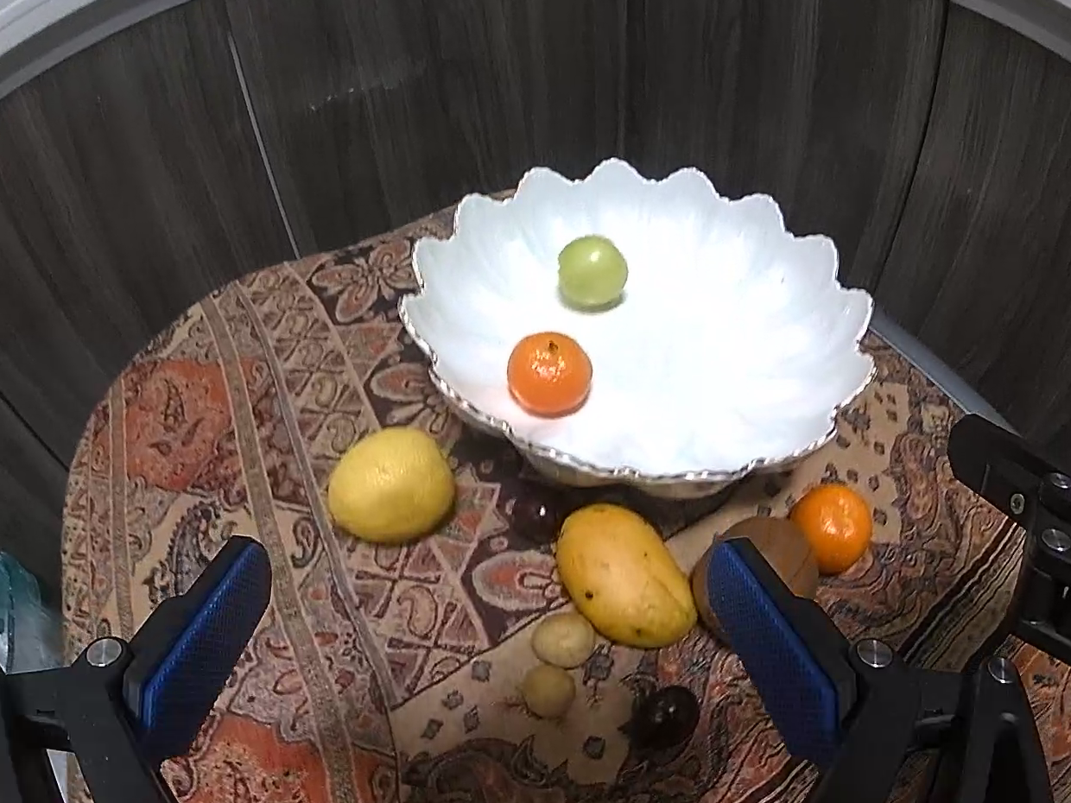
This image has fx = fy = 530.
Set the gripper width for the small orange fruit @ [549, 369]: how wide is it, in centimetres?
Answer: I'd put it at 4.7 cm.
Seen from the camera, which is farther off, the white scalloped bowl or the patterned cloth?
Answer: The white scalloped bowl lies farther out.
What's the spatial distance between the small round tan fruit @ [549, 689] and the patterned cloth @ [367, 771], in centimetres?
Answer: approx 8.9 cm
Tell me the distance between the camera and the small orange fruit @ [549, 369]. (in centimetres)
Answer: About 28.5 cm.
